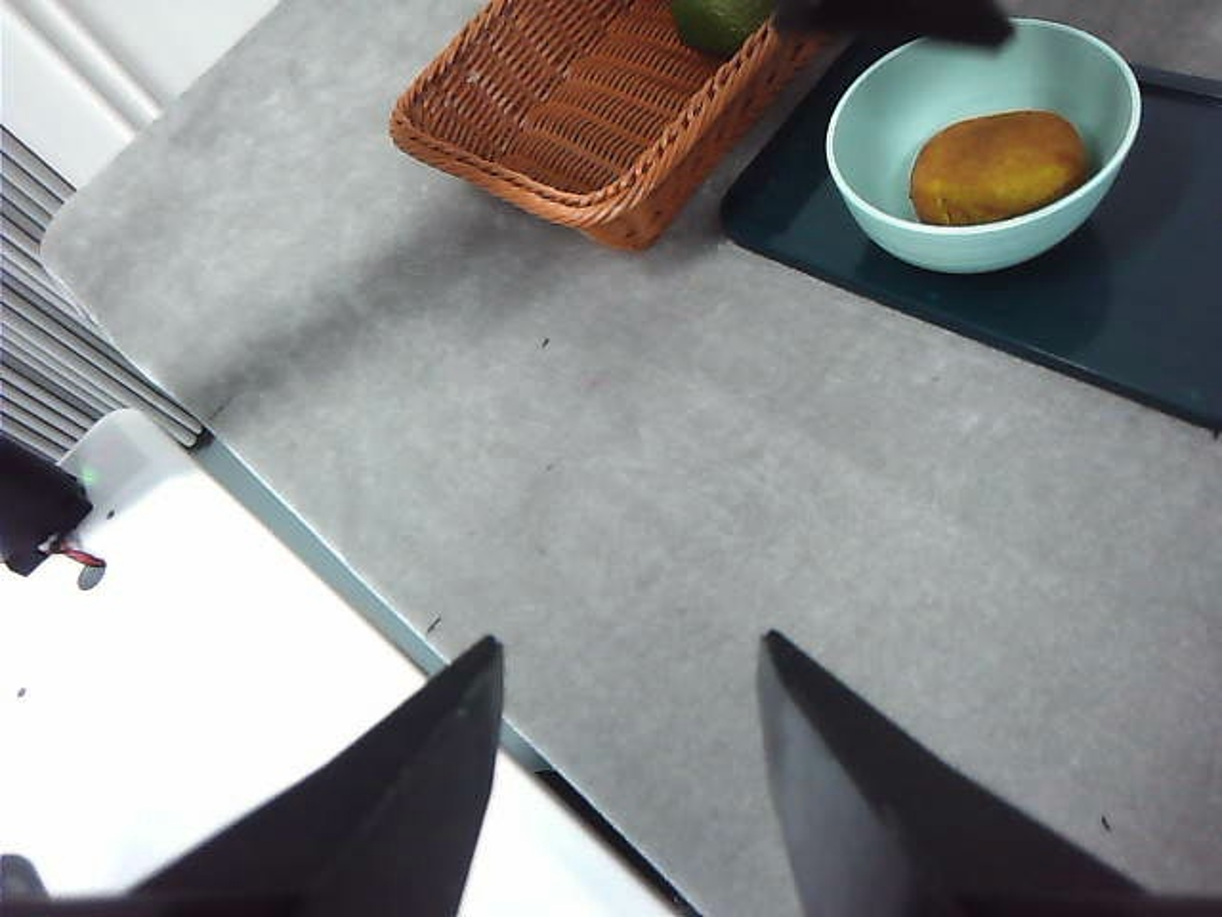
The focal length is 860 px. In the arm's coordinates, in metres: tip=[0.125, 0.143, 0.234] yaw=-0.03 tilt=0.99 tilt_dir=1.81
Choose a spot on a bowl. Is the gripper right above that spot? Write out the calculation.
Bowl: pixel (930, 85)
Spot straight below the gripper: (861, 868)
Gap right in the image: about 0.082 m
Gap up in the image: about 0.317 m
Image right, in the arm's axes = (cos(yaw), sin(yaw)) = (cos(-0.03), sin(-0.03)) = (1.000, -0.030)
Image up, in the arm's axes = (-sin(yaw), cos(yaw)) = (0.030, 1.000)
Move = gap right * image right + gap up * image up = 0.082 * (1.000, -0.030) + 0.317 * (0.030, 1.000) = (0.092, 0.315) m
Goal = tip + move = (0.125, 0.143) + (0.092, 0.315) = (0.217, 0.458) m
Distance to move = sqrt(0.092^2 + 0.315^2) = 0.328 m
Lined up (within 0.02 m)? 0.328 >= 0.02, so no
